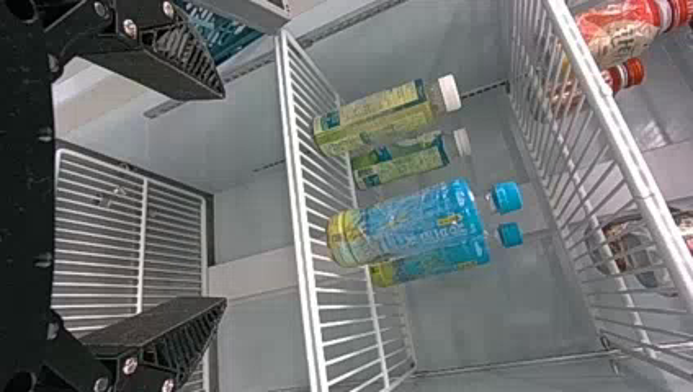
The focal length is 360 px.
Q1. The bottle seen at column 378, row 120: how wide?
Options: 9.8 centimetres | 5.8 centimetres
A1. 5.8 centimetres

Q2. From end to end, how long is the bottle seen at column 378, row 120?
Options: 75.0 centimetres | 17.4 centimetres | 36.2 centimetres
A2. 17.4 centimetres

